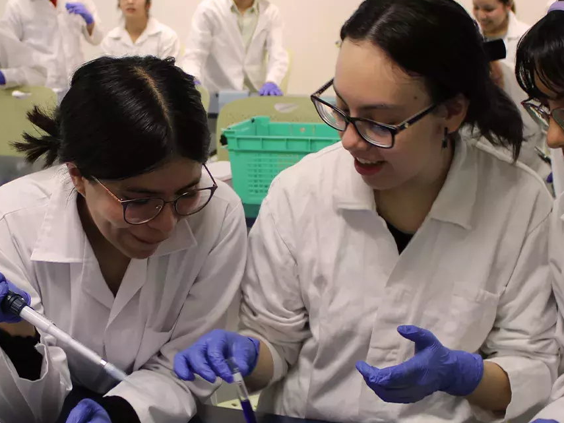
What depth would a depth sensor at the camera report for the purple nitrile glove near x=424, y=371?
Around 1.6 m.
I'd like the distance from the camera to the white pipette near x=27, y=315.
I'd estimate 1.6 m.
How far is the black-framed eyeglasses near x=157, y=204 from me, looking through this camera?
1.7 m from the camera.
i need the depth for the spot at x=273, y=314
About 1.8 m.
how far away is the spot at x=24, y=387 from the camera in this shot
I'd estimate 1.7 m.
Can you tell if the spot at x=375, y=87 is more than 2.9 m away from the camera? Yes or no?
No
